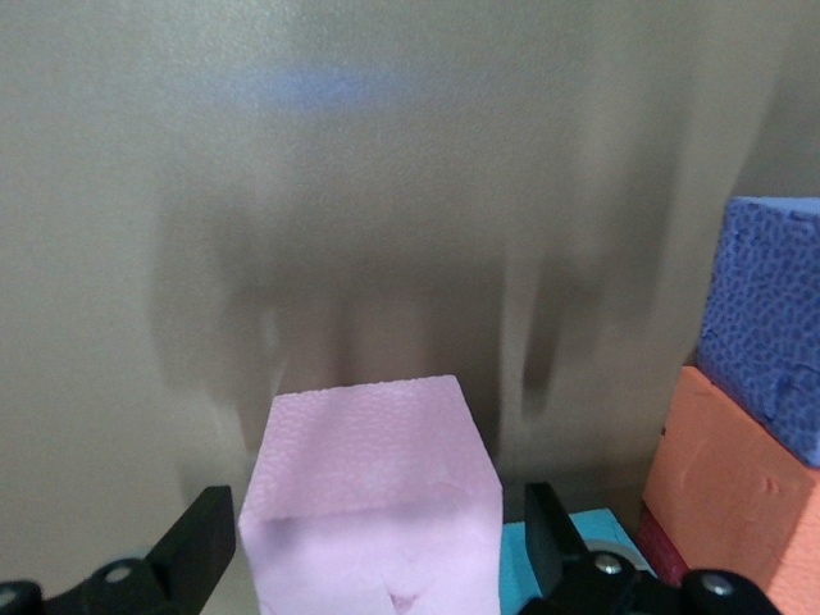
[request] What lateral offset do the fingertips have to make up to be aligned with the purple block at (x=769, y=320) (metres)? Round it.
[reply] 0.11 metres to the right.
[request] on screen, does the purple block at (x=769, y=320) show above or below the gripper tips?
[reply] Above.
